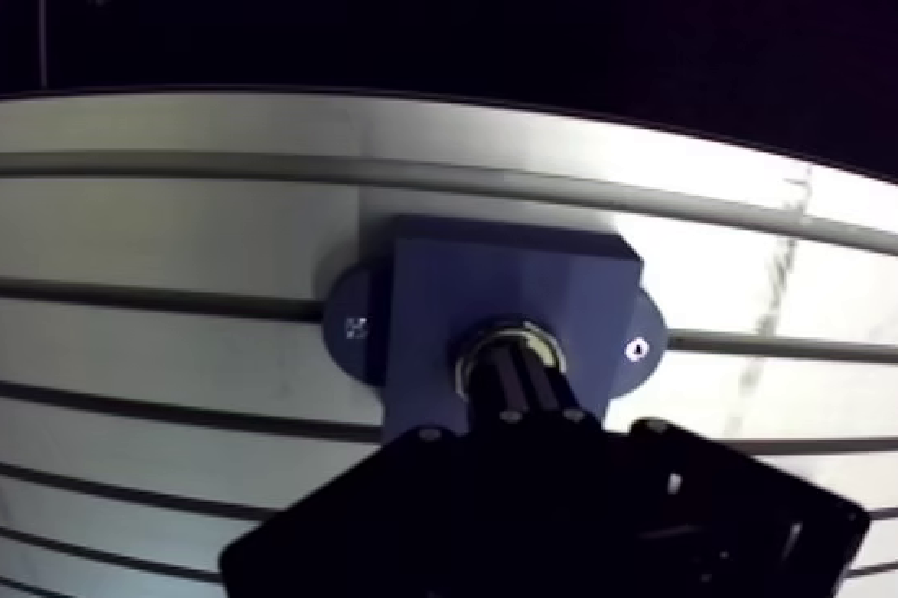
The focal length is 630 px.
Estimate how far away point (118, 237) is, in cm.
20.3
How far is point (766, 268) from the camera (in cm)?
20.1
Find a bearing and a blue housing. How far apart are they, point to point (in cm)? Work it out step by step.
Bearing: pixel (538, 339), depth: about 18.3 cm
Blue housing: pixel (506, 277), depth: about 18.0 cm
Difference in the image plane: about 2.1 cm
Depth difference = 18.3 - 18.0 = 0.3 cm
Total distance = sqrt(difference in the image plane^2 + depth difference^2) = sqrt(2.1^2 + 0.3^2) = 2.1 cm
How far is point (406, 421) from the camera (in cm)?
20.1
